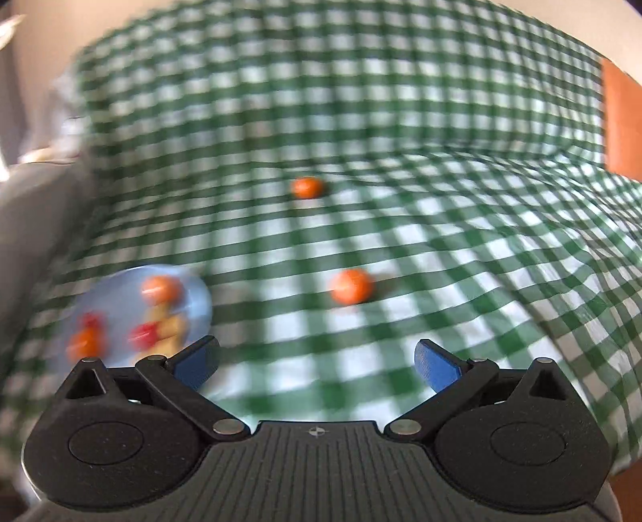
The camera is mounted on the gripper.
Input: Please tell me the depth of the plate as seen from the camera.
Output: 0.319 metres
